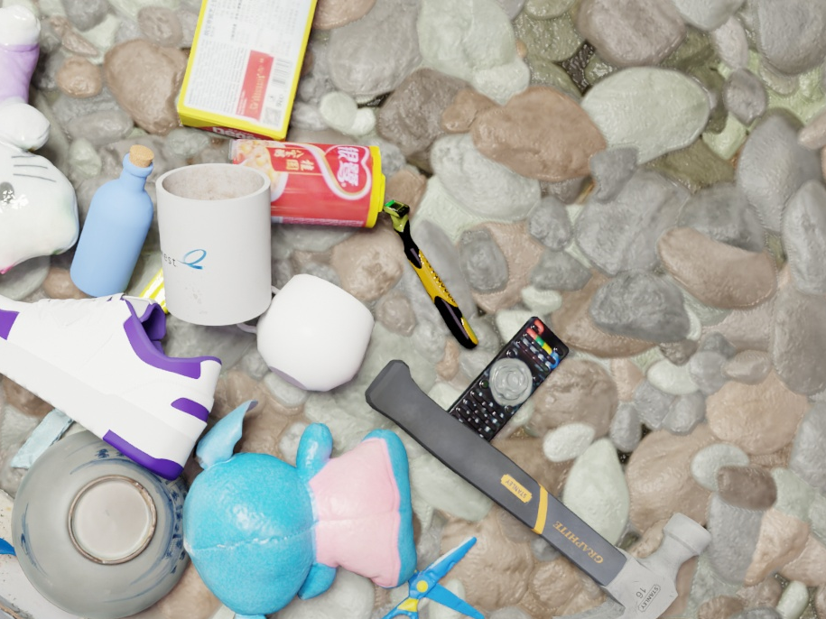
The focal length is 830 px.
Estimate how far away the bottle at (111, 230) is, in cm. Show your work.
Opposite edges: (142, 145), (92, 296)
Physical span parallel to the image plane ≈ 12.4 cm
Span in the image = √((142 - 92)² + (296 - 145)²) = 159 px
Distance from the camera = focal length × physical span / span in the image = 830 × 12.4 / 159 = 64.7 cm
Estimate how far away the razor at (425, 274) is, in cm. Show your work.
Opposite edges: (391, 201), (469, 349)
Physical span parallel to the image plane ≈ 14.2 cm
Span in the image = √((469 - 391)² + (349 - 201)²) = 167 px
Distance from the camera = focal length × physical span / span in the image = 830 × 14.2 / 167 = 70.6 cm
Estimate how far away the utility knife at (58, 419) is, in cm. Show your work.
Opposite edges: (163, 284), (20, 467)
Physical span parallel to the image plane ≈ 19.4 cm
Span in the image = √((163 - 20)² + (467 - 284)²) = 232 px
Distance from the camera = focal length × physical span / span in the image = 830 × 19.4 / 232 = 69.4 cm
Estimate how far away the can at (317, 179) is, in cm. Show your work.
Opposite edges: (232, 162), (382, 171)
Physical span parallel to the image plane ≈ 12.4 cm
Span in the image = √((382 - 232)² + (171 - 162)²) = 150 px
Distance from the camera = focal length × physical span / span in the image = 830 × 12.4 / 150 = 68.6 cm
